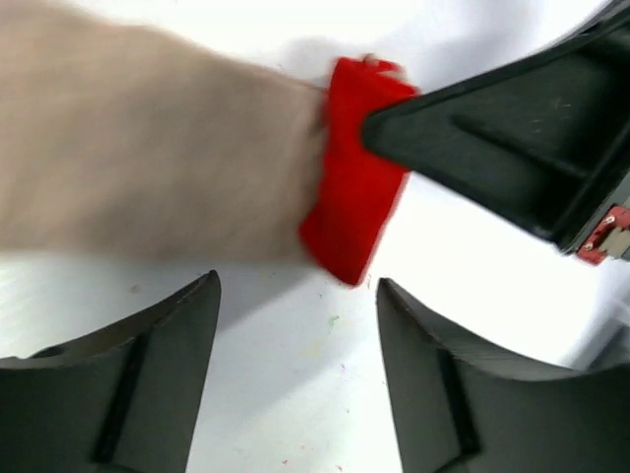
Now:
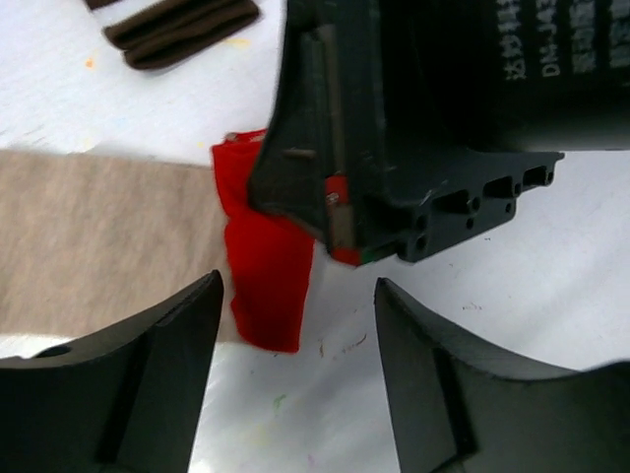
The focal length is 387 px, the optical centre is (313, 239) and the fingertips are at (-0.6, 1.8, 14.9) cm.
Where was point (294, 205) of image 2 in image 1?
[441, 168]
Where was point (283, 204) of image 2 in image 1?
[424, 161]
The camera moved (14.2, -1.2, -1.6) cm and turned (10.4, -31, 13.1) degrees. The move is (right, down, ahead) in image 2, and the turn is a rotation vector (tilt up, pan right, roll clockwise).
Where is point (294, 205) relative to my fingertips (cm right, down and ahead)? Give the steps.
Same point in image 1: (441, 168)
Lens distortion: small
Without the rotation = (441, 168) rotated by (-10.4, 31, -13.1) degrees = (726, 158)
Shift in x = 726 − 294 = 432 px
Pixels from centre = 726 − 313 = 413 px
Depth = (focal length × move right − pixels from centre × move ahead) ÷ shift = (387 × 14.2 − 413 × (-1.6)) ÷ 432 = (5495.4 − (-660.8)) ÷ 432 = 6156.2 ÷ 432 = 14.3 cm
Right of the camera = (x − centre x) × depth ÷ focal length = (294 − 313) × 14.3 ÷ 387 = -0.7 cm
Down from the camera = (y − centre y) × depth ÷ focal length = (205 − 239) × 14.3 ÷ 387 = -1.3 cm
From the fingertips = (right, down, depth) − fingertips = (-0.7, -1.3, 14.3) − (-0.6, 1.8, 14.9) = (-0.1, -3.1, -0.6) cm
Between the fingers? no
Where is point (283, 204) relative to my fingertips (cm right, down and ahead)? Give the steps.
Same point in image 1: (424, 161)
Lens distortion: small
Without the rotation = (424, 161) rotated by (-10.4, 31, -13.1) degrees = (692, 157)
Shift in x = 692 − 283 = 409 px
Pixels from centre = 692 − 313 = 379 px
Depth = (focal length × move right − pixels from centre × move ahead) ÷ shift = (387 × 14.2 − 379 × (-1.6)) ÷ 409 = (5495.4 − (-606.4)) ÷ 409 = 6101.8 ÷ 409 = 14.9 cm
Right of the camera = (x − centre x) × depth ÷ focal length = (283 − 313) × 14.9 ÷ 387 = -1.2 cm
Down from the camera = (y − centre y) × depth ÷ focal length = (204 − 239) × 14.9 ÷ 387 = -1.3 cm
From the fingertips = (right, down, depth) − fingertips = (-1.2, -1.3, 14.9) − (-0.6, 1.8, 14.9) = (-0.6, -3.1, 0.0) cm
Between the fingers? no
